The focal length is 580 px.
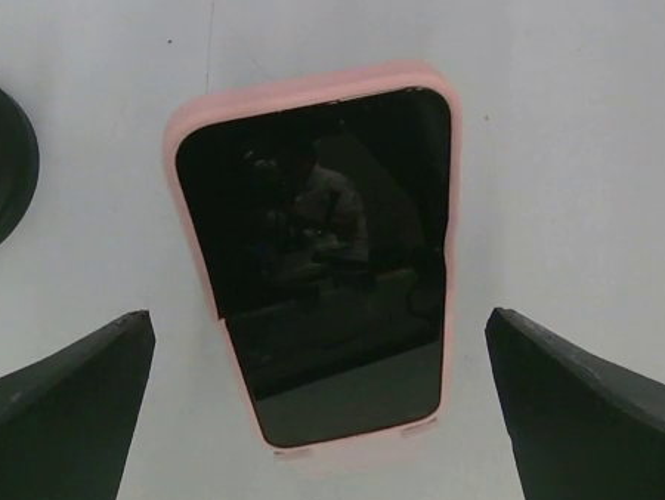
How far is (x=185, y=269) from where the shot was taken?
307mm

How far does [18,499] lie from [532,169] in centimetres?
28.9

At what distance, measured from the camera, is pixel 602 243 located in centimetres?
30.8

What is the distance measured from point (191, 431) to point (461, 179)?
0.636ft

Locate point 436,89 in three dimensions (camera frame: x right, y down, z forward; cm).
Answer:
(2.6, -3.9, 14.1)

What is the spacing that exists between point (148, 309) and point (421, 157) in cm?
20.1

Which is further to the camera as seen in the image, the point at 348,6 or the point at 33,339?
the point at 348,6

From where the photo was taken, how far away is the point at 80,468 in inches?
4.22

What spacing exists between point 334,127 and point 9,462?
0.320 ft

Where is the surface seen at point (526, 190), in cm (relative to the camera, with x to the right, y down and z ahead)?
(10.5, -3.2, 31.3)

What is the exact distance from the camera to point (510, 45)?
0.328 metres

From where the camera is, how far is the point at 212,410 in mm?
294

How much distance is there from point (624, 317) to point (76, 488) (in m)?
0.279

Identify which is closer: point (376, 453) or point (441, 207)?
point (441, 207)

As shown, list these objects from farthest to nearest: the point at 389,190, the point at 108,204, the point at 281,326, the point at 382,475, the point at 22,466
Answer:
the point at 108,204 → the point at 382,475 → the point at 281,326 → the point at 389,190 → the point at 22,466

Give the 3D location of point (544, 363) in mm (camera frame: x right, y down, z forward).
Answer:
(40, 22, 111)

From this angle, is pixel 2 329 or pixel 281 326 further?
pixel 2 329

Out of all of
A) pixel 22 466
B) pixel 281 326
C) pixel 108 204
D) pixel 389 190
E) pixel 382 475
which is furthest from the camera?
pixel 108 204

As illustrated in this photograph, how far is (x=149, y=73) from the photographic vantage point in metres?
0.327

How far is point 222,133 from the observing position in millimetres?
138

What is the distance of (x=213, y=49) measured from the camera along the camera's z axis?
329 millimetres

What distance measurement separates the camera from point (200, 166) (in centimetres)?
14.2

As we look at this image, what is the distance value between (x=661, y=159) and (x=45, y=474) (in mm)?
329
